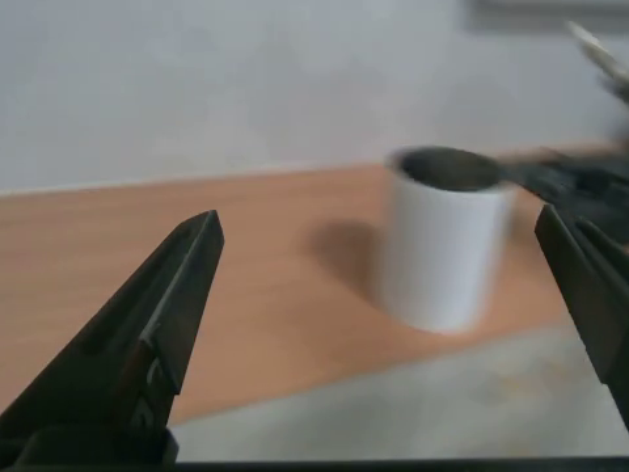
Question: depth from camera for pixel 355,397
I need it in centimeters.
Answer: Approximately 52.6 cm.

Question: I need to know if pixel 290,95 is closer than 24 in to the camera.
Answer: No

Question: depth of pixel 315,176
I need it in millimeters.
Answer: 965 mm or so.

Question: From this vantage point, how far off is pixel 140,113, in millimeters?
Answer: Around 859 mm.

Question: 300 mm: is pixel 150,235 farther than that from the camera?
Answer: Yes

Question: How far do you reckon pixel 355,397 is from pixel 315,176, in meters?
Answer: Looks like 0.554 m.

